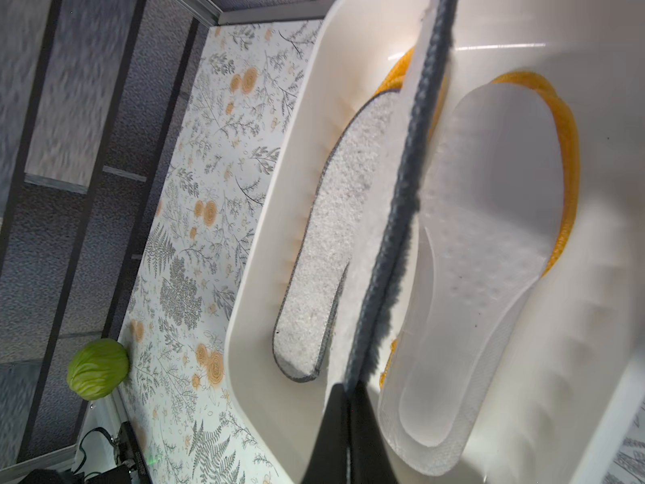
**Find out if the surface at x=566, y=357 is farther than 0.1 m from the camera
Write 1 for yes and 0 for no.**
1

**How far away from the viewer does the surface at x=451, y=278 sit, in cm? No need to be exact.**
Close to 16 cm.

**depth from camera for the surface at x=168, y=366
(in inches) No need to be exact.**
19 in or so.

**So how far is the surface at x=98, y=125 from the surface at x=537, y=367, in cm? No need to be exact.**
approx 72 cm

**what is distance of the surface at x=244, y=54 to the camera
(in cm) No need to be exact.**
About 45 cm.

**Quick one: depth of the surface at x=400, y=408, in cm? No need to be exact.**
The surface at x=400, y=408 sits about 19 cm away.

